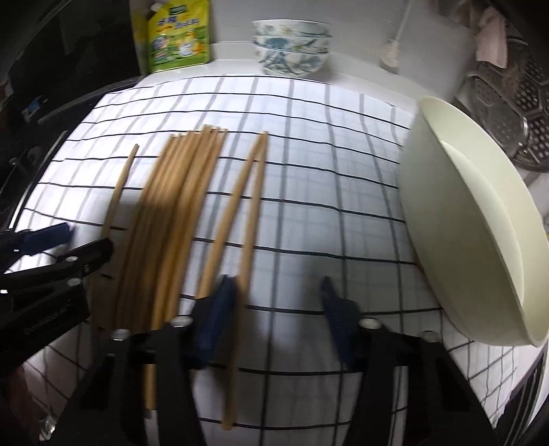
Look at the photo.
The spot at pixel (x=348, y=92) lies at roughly 0.225 m from the camera.
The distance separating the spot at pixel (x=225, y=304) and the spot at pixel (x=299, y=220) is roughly 0.082 m.
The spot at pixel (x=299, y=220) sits 0.153 m from the camera.
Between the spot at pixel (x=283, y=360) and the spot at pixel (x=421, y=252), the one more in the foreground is the spot at pixel (x=283, y=360).
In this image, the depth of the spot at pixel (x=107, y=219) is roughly 0.136 m.
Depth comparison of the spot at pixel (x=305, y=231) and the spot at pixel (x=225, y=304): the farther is the spot at pixel (x=305, y=231).
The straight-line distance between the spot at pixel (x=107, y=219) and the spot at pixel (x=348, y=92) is 0.310 m.
